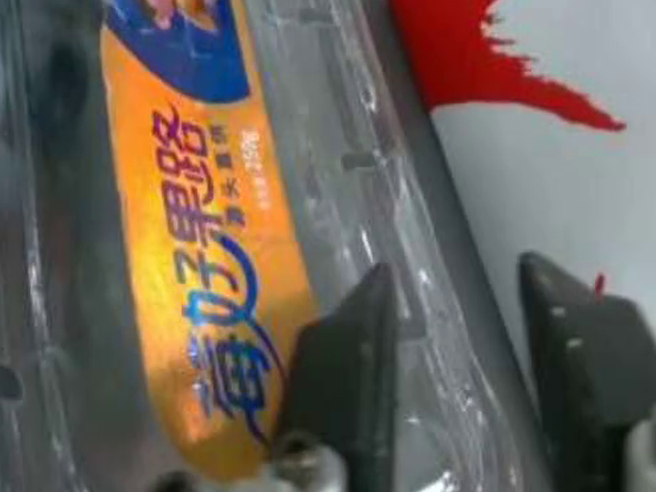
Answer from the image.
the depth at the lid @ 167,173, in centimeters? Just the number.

11.9

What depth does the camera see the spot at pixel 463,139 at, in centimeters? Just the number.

31.1

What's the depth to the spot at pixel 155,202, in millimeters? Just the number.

117

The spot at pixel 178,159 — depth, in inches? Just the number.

4.7

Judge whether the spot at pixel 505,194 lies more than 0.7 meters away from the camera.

nope

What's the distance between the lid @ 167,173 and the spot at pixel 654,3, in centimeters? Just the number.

21.4

